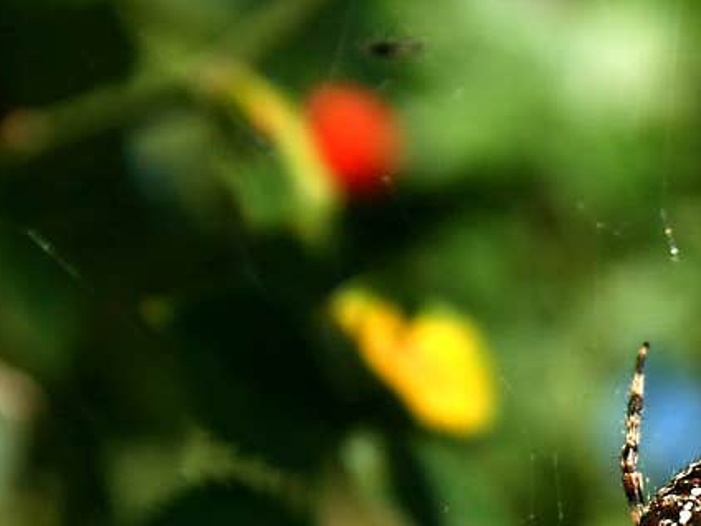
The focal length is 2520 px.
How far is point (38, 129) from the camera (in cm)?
25.0
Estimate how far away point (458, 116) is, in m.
0.327
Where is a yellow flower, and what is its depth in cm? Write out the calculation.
Position in the image: (424, 361)
Endpoints: (336, 293), (493, 416)
Span in the image = √((493 − 336)² + (416 − 293)²) = 199 px
Physical span ≈ 2.1 cm
Distance = focal length × physical span / span in the image = 2520 × 2.1 / 199 = 26.6 cm
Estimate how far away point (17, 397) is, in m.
0.273
